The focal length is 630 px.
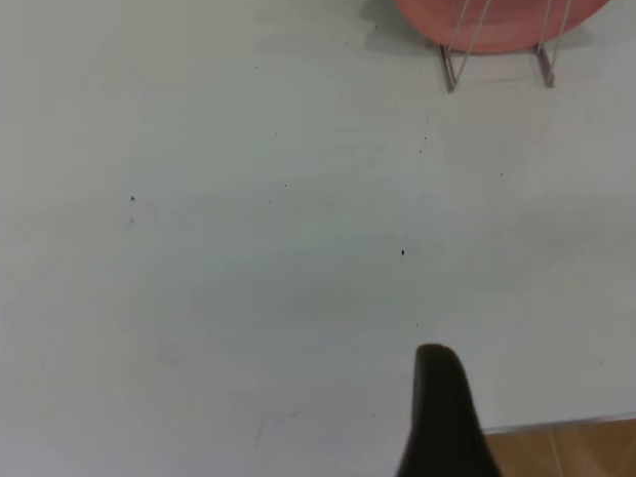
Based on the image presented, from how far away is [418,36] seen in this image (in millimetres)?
565

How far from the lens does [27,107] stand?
1.768 feet

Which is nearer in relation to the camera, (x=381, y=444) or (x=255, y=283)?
(x=381, y=444)

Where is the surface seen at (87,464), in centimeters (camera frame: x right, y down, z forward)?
(-14.7, 14.5, 40.5)

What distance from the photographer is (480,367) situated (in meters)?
0.426

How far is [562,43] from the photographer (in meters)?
0.558

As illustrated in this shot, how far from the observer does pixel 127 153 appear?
0.515 m

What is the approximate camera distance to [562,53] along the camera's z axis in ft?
1.812

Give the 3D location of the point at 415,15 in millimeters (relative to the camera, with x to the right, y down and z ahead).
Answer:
(80, -183, 521)

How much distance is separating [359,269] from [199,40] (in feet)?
0.868

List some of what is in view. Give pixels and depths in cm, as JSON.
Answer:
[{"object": "rack", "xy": [447, 69], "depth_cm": 54.5}]

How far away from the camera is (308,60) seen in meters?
0.556

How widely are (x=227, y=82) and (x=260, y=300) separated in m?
0.205

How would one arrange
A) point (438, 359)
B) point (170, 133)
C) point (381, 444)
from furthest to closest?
point (170, 133) → point (381, 444) → point (438, 359)

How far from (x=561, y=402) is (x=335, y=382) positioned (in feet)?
0.489

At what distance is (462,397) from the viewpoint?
0.336 ft

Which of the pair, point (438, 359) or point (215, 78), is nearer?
point (438, 359)

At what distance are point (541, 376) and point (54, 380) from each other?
0.328 meters
